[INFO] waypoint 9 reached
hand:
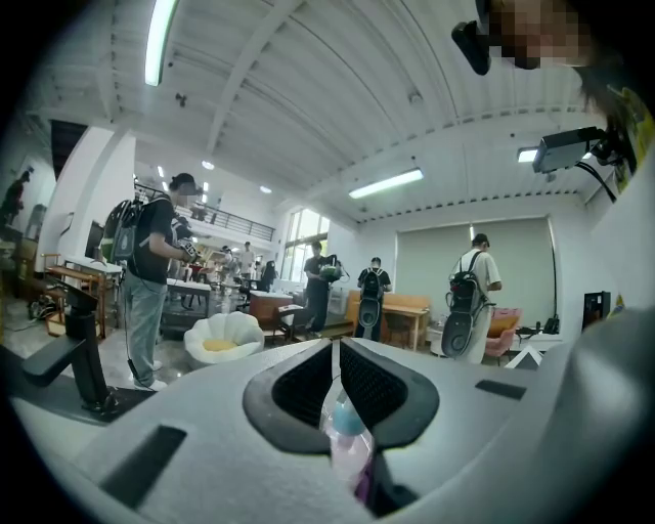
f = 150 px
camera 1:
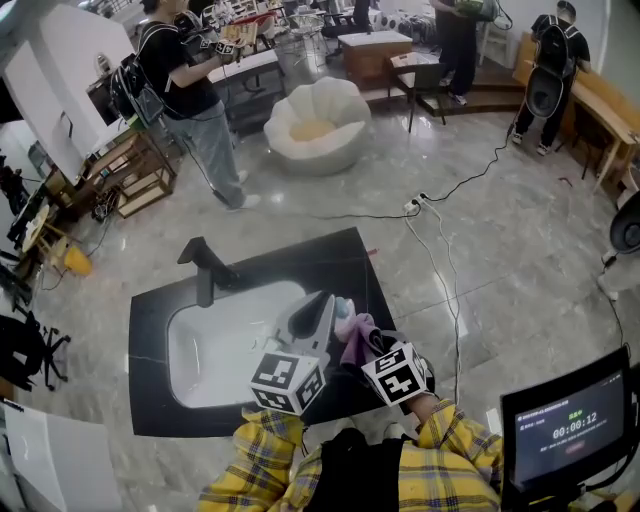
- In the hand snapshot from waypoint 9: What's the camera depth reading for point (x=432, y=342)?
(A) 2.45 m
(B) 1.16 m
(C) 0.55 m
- A
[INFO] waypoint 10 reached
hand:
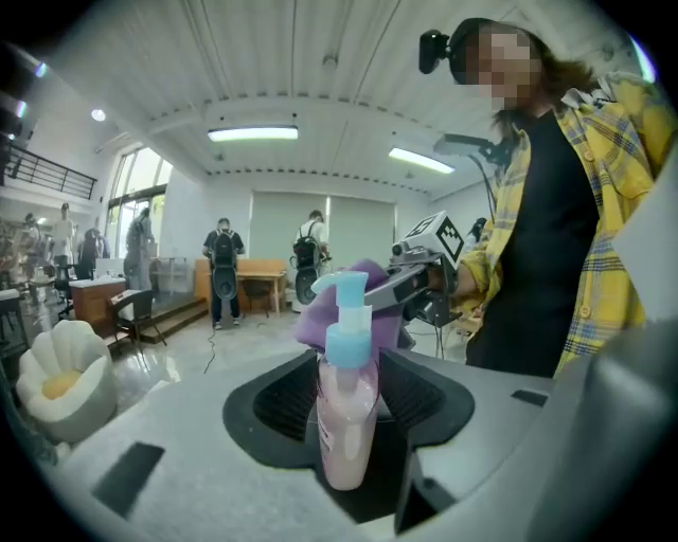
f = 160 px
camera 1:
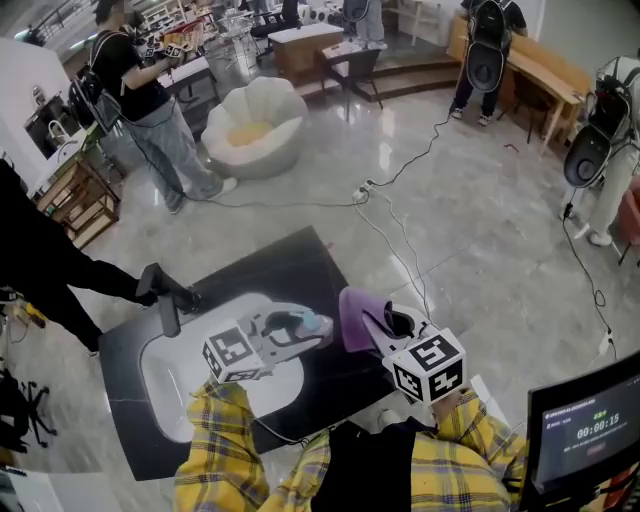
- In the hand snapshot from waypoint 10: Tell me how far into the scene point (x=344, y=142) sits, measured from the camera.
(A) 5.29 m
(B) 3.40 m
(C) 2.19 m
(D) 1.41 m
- C
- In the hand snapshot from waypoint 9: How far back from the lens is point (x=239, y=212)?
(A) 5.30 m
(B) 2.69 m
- A
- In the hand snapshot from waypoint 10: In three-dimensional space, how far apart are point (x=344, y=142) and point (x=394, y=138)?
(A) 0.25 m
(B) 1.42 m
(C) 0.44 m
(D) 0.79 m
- D
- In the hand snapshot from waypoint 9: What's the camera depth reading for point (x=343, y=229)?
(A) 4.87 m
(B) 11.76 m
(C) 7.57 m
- A
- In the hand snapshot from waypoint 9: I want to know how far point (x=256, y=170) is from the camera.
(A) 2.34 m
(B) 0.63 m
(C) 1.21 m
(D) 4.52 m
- A
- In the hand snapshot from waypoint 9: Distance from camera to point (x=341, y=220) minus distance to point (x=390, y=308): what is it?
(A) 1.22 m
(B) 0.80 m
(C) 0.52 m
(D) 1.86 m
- A
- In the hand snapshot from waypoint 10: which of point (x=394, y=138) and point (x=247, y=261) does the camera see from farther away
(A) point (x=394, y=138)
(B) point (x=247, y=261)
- B
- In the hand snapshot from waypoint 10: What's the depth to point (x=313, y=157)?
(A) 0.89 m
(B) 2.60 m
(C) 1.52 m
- B
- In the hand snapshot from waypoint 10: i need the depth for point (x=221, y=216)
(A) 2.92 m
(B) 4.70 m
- A
